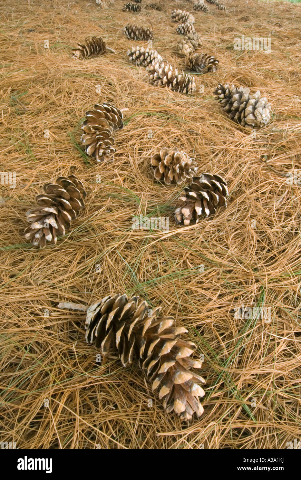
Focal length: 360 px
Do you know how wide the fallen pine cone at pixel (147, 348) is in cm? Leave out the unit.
6.1
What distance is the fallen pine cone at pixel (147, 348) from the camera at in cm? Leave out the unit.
32.5
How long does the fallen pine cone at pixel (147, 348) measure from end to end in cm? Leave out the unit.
13.5
